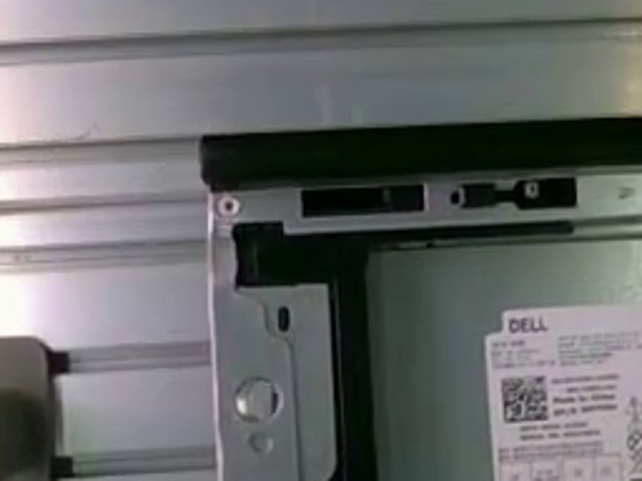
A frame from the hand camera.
The spot at (550,336) lies at roughly 23 cm from the camera.
Comparing the spot at (595,236) and the spot at (1,224), the more distant object is the spot at (1,224).
The 3D distance between the spot at (1,224) and the spot at (595,236) comes to 23 cm.
The z-distance from the camera to the spot at (530,181) is 22 cm.
The photo places the spot at (48,447) at a depth of 36 cm.
Of the spot at (442,474) and the spot at (191,141), the camera is farther from the spot at (191,141).
distance from the spot at (442,474) to the spot at (550,336) is roughly 4 cm
